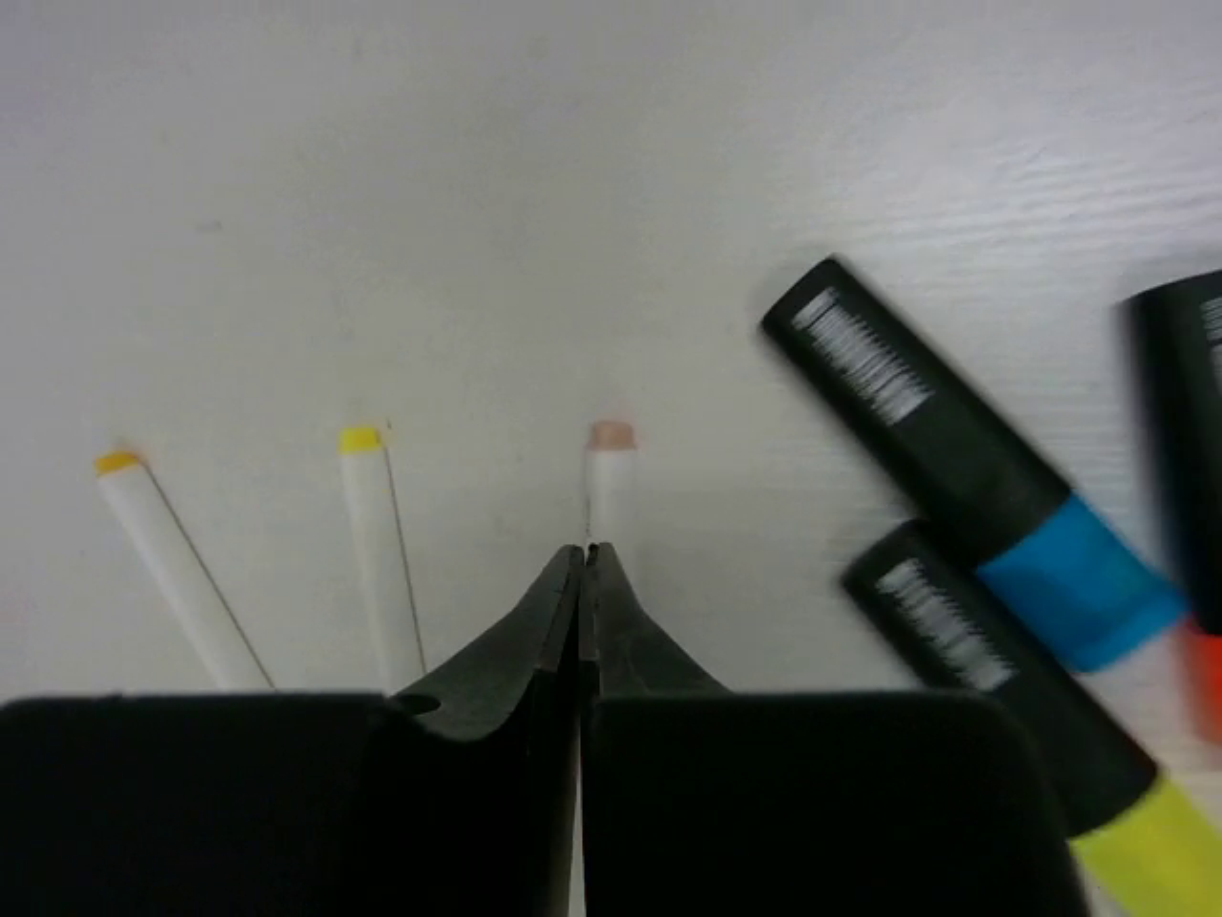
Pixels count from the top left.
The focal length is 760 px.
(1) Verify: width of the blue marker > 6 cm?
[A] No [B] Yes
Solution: [A] No
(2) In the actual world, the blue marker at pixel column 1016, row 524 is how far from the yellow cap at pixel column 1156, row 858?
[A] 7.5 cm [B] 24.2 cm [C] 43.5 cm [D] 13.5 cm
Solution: [A] 7.5 cm
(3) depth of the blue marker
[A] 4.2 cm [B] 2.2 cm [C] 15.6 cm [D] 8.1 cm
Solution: [C] 15.6 cm
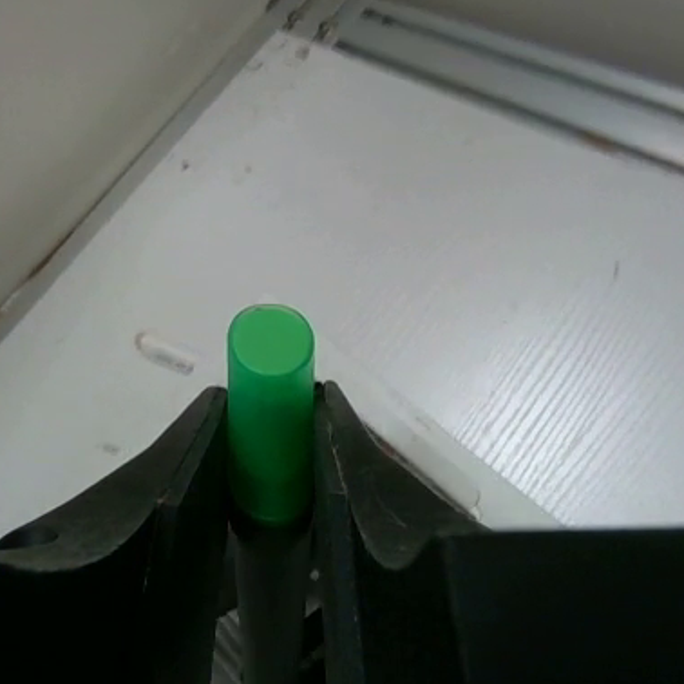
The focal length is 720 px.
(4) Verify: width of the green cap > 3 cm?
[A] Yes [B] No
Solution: [B] No
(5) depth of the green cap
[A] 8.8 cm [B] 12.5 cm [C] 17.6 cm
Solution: [B] 12.5 cm
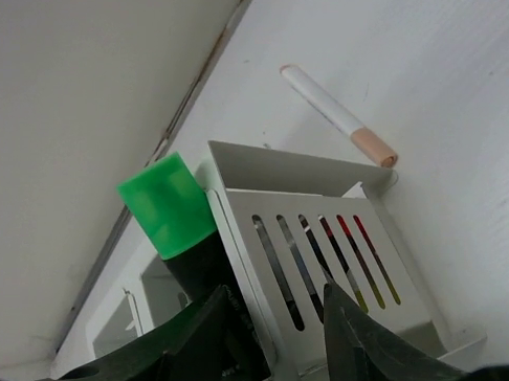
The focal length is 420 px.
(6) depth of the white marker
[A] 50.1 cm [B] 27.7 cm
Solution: [B] 27.7 cm
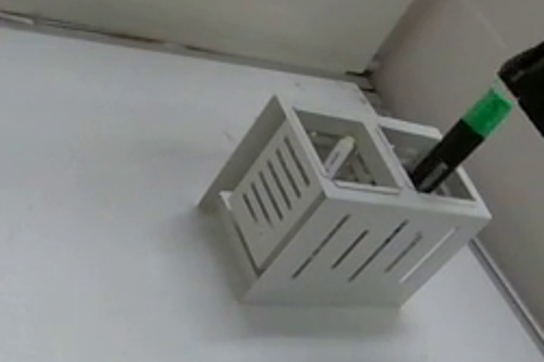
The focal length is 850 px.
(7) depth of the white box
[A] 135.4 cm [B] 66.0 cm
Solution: [B] 66.0 cm
